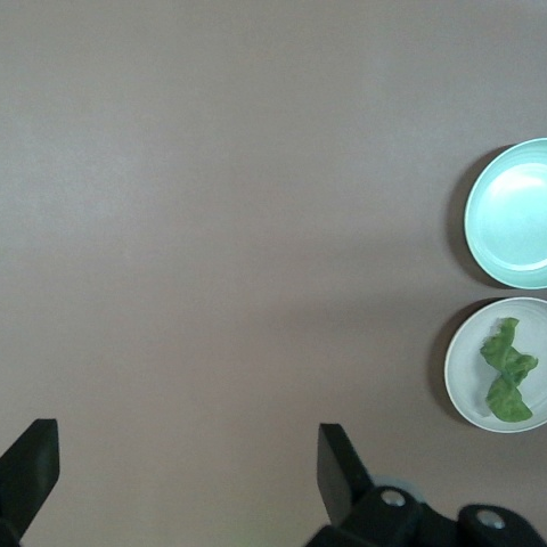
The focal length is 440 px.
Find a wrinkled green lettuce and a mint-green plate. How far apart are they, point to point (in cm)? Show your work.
Wrinkled green lettuce: pixel (505, 401), depth ≈ 60.9 cm
Mint-green plate: pixel (521, 215), depth ≈ 59.5 cm
Offset in the image plane ≈ 25.7 cm
Depth offset = 60.9 − 59.5 = 1.4 cm
Distance = √(offset in the image plane² + depth offset²) = √(25.7² + 1.4²) = 25.7 cm
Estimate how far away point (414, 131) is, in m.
0.586
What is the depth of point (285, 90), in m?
0.577
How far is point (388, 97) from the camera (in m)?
0.579
